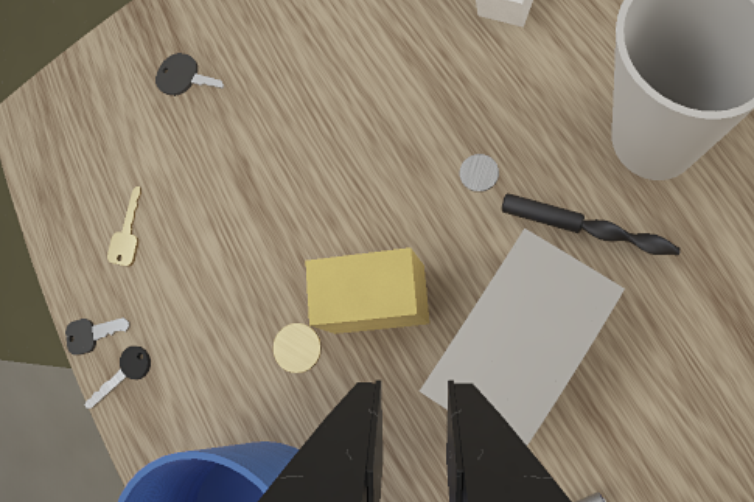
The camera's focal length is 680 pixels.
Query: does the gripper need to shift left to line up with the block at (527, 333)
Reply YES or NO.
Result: NO
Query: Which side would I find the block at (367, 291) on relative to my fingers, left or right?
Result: left
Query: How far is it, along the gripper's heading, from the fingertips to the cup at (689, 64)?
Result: 20.2 cm
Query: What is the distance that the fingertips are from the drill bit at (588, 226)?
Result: 22.2 cm
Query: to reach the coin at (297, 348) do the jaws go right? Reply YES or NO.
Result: NO
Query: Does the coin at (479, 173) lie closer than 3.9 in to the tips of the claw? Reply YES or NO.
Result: NO
